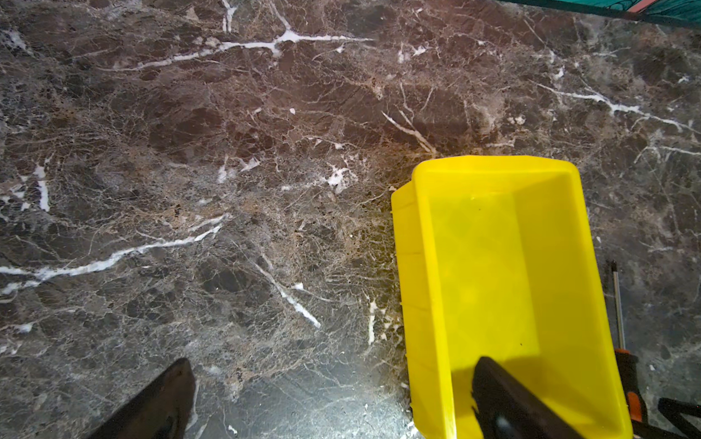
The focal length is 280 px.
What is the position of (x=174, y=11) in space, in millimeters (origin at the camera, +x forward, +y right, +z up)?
(279, -184, 204)

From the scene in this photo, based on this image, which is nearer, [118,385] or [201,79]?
[118,385]

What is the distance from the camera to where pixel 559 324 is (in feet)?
1.00

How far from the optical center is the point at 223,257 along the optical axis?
10.17 inches

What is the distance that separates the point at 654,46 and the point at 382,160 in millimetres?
513

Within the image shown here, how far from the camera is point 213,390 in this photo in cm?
24.1

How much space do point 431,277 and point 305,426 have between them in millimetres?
170

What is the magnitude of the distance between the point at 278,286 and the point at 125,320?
128mm

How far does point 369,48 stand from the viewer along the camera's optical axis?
335mm

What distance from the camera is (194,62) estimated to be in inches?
10.90

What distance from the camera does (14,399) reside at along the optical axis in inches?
7.99

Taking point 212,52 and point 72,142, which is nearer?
point 72,142

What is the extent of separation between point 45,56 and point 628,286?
685 mm

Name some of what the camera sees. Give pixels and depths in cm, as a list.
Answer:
- bin (420, 273): 24.6 cm

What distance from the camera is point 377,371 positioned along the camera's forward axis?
282 mm

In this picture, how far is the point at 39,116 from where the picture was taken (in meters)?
0.23

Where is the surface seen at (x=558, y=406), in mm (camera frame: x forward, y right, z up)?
(303, 207, -174)
